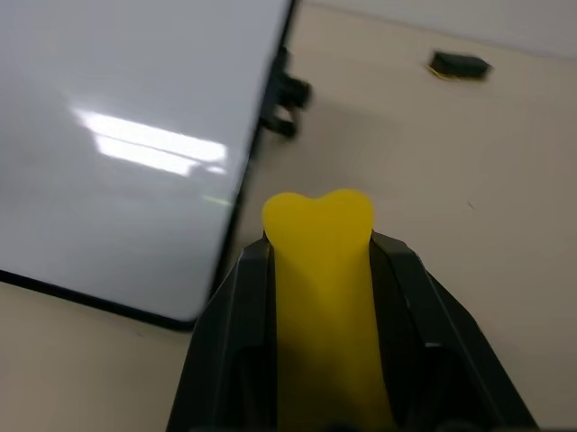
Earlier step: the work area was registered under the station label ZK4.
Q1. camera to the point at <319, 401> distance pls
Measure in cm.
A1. Roughly 8 centimetres.

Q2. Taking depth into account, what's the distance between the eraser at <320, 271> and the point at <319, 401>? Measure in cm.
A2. Roughly 3 centimetres.

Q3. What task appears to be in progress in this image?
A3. The gripper appears to be positioned for wiping a whiteboard.

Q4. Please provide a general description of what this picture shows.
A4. The picture shows a black and yellow gripper above a beige surface, with a glossy white board edged in black on the left and a small dark block toward the upper right.

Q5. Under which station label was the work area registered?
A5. Station label ZK4

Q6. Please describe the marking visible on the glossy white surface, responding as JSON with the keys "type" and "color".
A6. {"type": "bright glare reflection", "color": "white"}

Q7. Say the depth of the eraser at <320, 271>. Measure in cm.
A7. Roughly 9 centimetres.

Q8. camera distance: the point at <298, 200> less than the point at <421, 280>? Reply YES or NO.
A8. NO.

